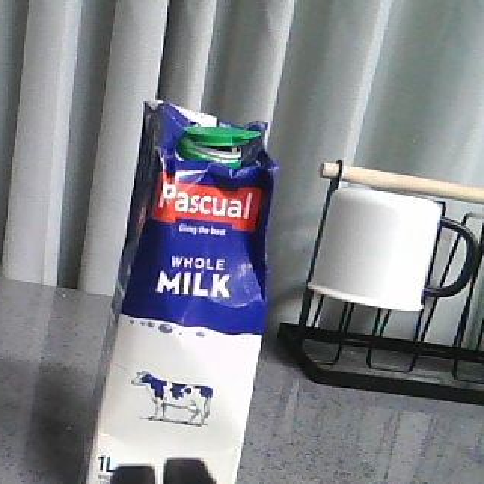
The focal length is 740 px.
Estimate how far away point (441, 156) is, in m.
0.77
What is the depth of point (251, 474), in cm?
44.0
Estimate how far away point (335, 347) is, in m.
0.74
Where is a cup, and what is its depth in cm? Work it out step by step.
Location: (374, 255)
Edge pixels: (322, 236), (474, 268)
Span in pixels = √((474 - 322)² + (268 - 236)²) = 155 px
Physical span ≈ 13.1 cm
Depth = focal length · physical span / span in pixels = 740 · 13.1 / 155 = 62.5 cm
